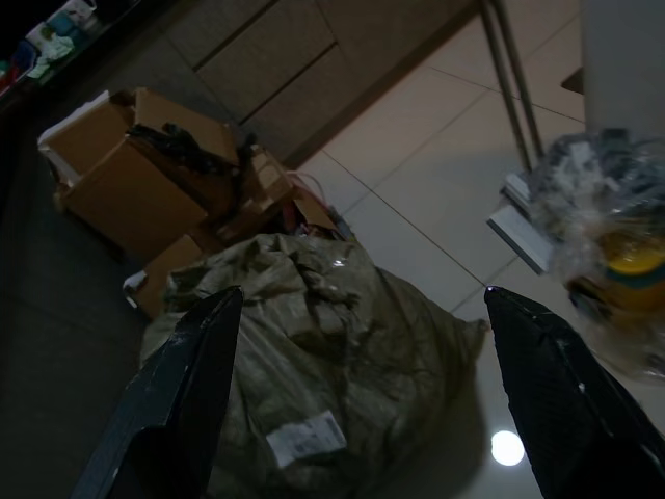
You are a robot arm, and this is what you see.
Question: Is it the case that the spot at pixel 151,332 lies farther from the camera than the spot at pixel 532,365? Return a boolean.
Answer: true

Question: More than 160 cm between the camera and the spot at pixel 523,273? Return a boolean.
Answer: false

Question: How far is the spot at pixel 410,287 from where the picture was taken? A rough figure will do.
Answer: That's 86 cm.

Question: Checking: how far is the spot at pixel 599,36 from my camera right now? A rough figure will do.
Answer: Somewhere near 75 cm.

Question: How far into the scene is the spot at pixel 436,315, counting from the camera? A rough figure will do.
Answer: Maybe 93 cm.

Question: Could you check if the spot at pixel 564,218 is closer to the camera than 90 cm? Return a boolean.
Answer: true

